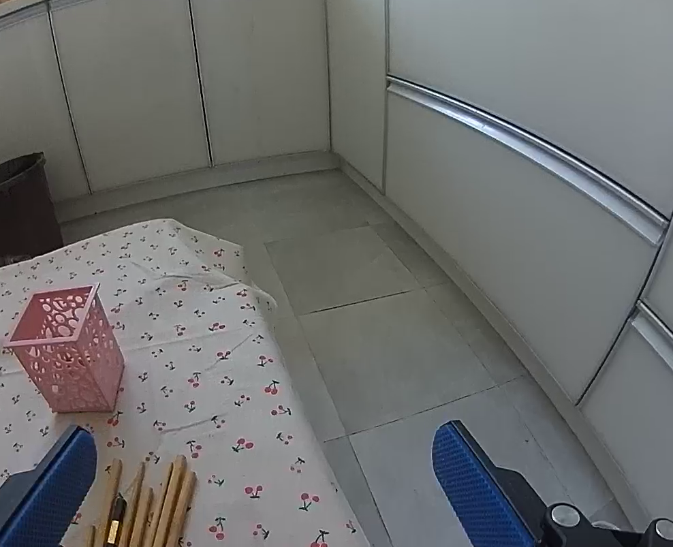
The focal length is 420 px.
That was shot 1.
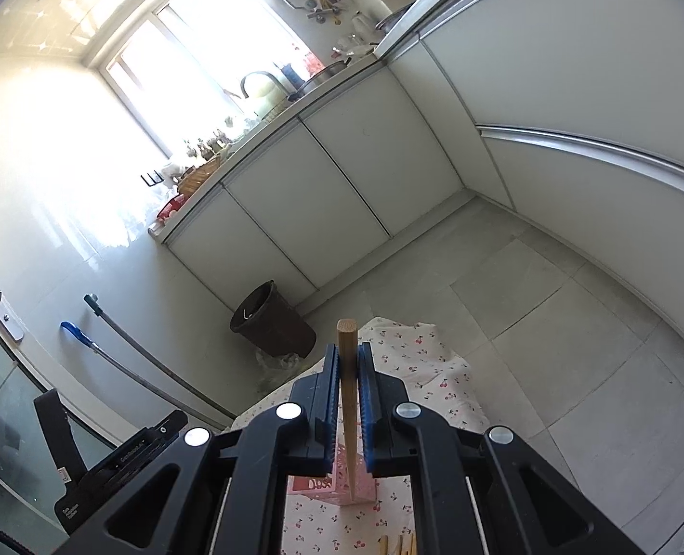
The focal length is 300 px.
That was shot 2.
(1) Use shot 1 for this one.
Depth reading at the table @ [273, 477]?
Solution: 296 millimeters
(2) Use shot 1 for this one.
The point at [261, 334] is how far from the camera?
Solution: 432 millimeters
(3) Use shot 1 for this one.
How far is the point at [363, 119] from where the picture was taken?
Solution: 1108 millimeters
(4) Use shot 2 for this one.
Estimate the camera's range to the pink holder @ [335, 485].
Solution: 287 millimeters
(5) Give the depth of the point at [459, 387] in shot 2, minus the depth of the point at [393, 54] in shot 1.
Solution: -451 millimeters
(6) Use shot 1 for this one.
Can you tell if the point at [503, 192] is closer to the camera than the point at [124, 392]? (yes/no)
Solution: no
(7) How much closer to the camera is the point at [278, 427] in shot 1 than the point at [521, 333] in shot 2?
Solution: 308 millimeters
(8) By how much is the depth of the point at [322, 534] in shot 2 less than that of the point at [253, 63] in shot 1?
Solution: 810 millimeters
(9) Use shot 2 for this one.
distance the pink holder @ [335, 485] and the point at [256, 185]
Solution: 1066 millimeters
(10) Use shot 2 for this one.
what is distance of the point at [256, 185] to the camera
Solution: 1099 millimeters
